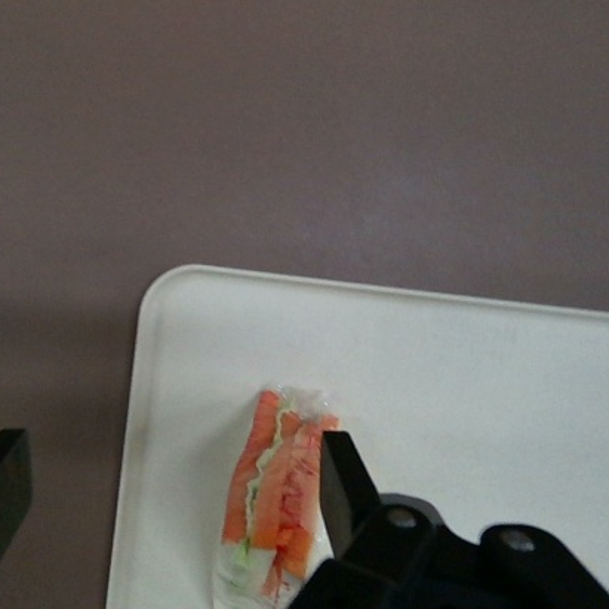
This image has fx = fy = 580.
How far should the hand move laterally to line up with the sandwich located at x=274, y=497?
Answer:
Should be 3.9 cm right.
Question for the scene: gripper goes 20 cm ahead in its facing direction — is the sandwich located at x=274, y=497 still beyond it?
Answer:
no
